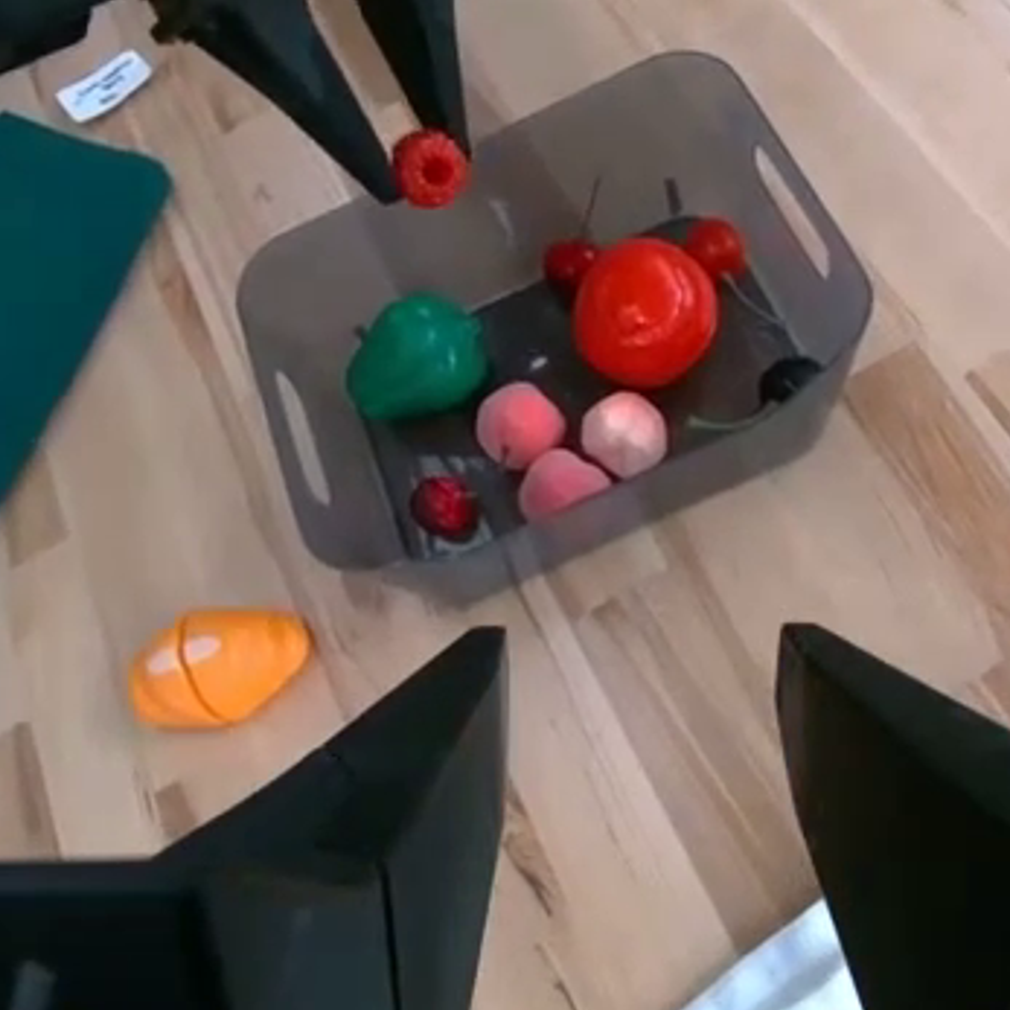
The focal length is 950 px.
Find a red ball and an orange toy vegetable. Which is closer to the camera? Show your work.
Red ball: at (426, 155), depth ≈ 28.5 cm
Orange toy vegetable: at (647, 292), depth ≈ 34.7 cm
Compare the depths: 28.5 < 34.7
Answer: red ball
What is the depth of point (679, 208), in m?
0.40
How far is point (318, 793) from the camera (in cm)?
6.7
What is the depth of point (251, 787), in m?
0.36
